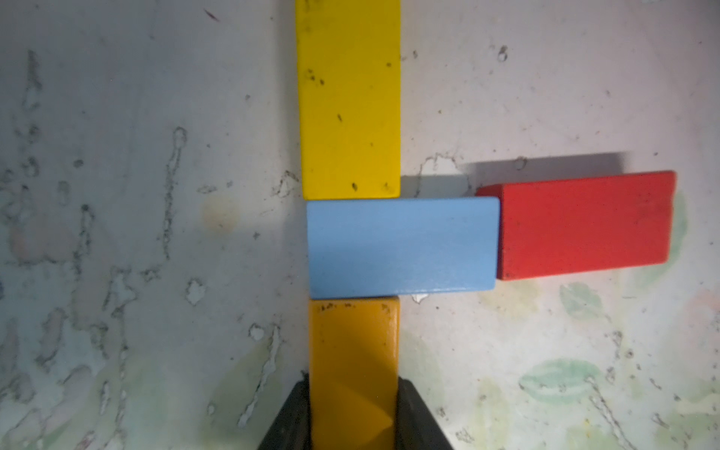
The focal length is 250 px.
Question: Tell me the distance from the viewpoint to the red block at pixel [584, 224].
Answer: ~8.1 centimetres

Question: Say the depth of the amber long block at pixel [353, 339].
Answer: ~7.7 centimetres

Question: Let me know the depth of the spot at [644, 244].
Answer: ~8.3 centimetres

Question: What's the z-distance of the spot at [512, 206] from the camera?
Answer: ~7.8 centimetres

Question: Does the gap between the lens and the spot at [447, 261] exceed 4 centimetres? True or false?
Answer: true

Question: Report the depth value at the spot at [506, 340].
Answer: ~9.9 centimetres

